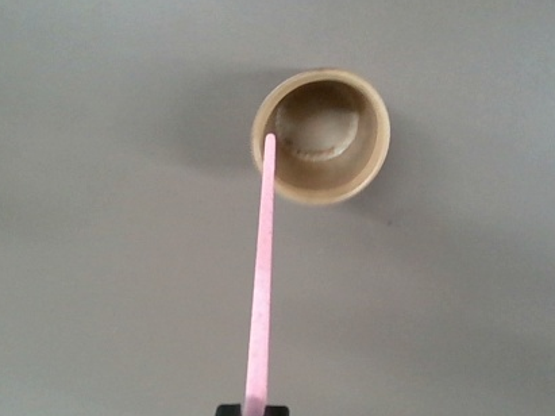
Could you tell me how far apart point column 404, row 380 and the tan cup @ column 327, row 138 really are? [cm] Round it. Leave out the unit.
25

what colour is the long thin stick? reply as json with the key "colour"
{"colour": "pink"}

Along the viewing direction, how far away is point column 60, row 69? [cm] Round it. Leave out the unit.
44

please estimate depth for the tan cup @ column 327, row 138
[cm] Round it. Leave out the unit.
43

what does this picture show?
a view from above of a round tan cup on a plain grey surface, with a long pink stick reaching up to its rim from the bottom edge.

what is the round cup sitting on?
the cup is sitting on a plain grey surface.

